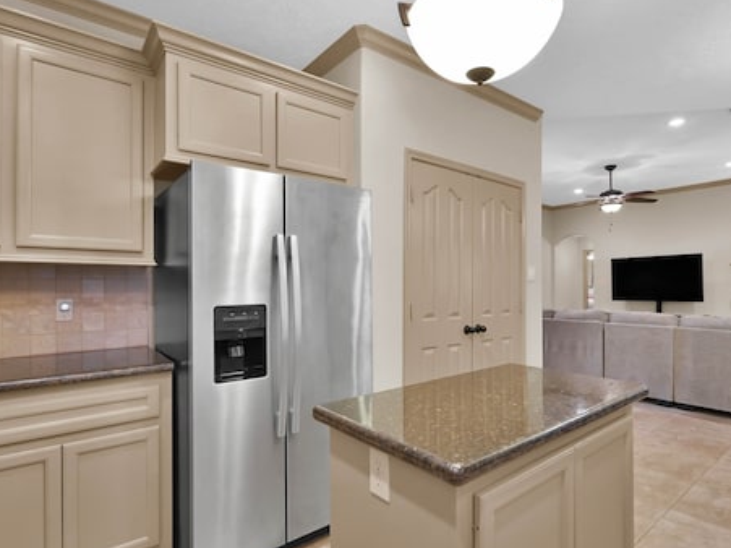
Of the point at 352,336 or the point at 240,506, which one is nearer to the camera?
the point at 240,506

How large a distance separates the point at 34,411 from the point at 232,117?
145 centimetres

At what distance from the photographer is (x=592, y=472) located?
125cm

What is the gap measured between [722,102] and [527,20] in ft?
10.8

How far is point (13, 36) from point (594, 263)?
864cm

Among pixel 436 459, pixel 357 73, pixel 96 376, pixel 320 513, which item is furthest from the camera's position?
pixel 357 73

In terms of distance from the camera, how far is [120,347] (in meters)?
2.37

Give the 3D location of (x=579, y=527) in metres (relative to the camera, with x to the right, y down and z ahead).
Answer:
(0.60, 0.70, 1.19)

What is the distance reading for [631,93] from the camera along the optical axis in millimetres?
3232

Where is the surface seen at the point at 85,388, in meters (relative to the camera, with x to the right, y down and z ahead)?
(-1.09, 0.45, 1.75)

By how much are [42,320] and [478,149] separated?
278cm

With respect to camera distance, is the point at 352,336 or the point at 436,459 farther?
the point at 352,336

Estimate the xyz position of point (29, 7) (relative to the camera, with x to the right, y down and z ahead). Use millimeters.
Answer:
(-1614, -1284, 2222)

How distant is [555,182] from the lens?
6.70 m

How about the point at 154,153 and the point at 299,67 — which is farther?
the point at 299,67

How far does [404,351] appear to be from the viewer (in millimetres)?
2618

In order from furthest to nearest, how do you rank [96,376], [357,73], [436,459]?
[357,73], [96,376], [436,459]

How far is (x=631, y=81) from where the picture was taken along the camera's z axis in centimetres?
305

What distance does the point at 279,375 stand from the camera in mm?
1979

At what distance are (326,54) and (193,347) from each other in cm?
193

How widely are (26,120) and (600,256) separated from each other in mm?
8502

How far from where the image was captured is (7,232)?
1865mm

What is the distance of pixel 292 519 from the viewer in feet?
6.66
